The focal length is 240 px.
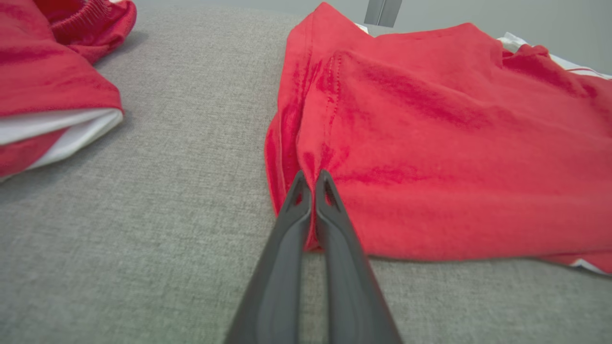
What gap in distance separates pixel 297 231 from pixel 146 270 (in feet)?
0.203

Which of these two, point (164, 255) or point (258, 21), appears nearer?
point (164, 255)

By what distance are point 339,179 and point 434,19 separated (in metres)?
0.616

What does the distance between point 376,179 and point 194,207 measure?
0.084 m

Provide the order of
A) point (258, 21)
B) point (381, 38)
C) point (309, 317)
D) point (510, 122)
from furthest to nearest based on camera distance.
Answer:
1. point (258, 21)
2. point (381, 38)
3. point (510, 122)
4. point (309, 317)

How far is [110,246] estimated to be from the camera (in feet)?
0.291

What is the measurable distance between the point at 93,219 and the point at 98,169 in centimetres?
2.8

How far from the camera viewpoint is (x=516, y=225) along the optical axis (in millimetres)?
100

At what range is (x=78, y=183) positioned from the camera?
10.3 cm

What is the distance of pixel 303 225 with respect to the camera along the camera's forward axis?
0.075 m

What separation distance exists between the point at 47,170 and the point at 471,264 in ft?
0.658

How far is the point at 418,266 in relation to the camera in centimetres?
9.5

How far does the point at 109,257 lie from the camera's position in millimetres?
86

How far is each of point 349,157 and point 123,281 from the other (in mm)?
106

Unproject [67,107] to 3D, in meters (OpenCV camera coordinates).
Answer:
(-0.106, -0.024, 0.098)

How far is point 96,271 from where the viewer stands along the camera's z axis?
0.083 m

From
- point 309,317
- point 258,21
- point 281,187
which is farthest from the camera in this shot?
point 258,21

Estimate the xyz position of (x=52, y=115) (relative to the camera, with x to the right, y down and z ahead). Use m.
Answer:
(-0.111, -0.021, 0.096)

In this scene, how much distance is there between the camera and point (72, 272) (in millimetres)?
82

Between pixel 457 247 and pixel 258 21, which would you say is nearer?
pixel 457 247

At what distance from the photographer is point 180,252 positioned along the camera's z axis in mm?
90

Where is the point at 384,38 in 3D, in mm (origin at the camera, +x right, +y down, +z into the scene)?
(74, -118, 218)

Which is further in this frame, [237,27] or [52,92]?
[237,27]
